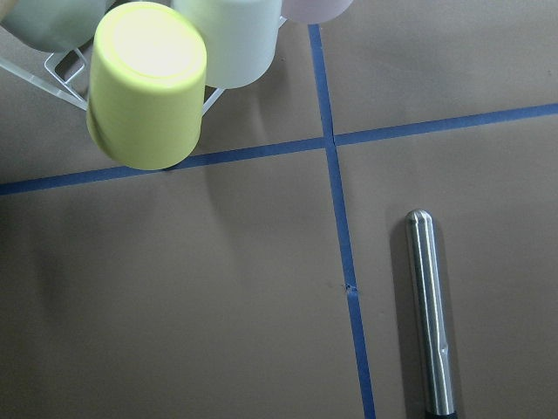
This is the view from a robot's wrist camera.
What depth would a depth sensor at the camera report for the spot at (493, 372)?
About 36.0 cm

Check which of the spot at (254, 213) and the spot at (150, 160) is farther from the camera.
The spot at (254, 213)

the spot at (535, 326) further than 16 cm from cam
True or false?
True

